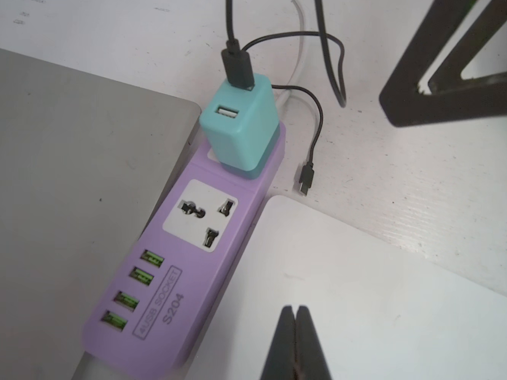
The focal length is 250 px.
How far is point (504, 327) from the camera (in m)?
0.154
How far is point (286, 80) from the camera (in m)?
0.236
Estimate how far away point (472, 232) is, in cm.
18.9
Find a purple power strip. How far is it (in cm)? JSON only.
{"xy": [149, 348], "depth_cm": 12.6}
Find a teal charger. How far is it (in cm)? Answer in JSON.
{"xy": [240, 120], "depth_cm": 12.6}
